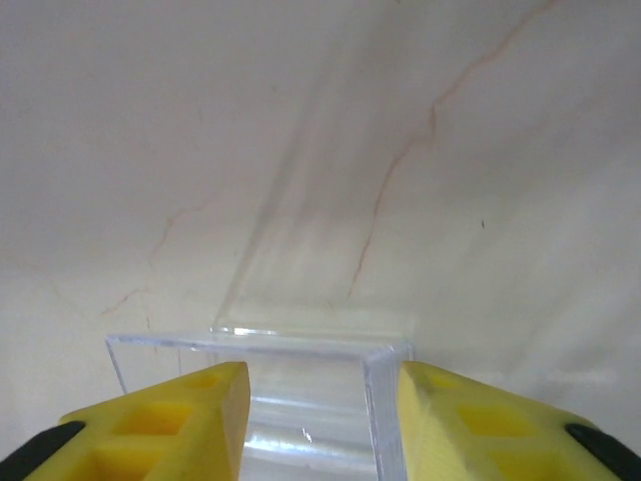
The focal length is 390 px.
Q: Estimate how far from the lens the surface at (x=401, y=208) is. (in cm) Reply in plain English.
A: Along the camera's viewing axis, the surface at (x=401, y=208) is 16.2 centimetres out.
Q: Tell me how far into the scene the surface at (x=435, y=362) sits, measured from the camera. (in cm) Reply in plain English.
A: The surface at (x=435, y=362) sits 16.6 centimetres from the camera.
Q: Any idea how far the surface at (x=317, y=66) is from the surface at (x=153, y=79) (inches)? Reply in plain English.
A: The surface at (x=317, y=66) and the surface at (x=153, y=79) sit about 3.5 inches from each other.
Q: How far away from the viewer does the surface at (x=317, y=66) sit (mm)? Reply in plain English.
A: From where the picture was taken, the surface at (x=317, y=66) is about 165 millimetres away.
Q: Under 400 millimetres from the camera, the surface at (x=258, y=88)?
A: Yes.
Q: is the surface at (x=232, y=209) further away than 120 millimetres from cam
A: Yes.
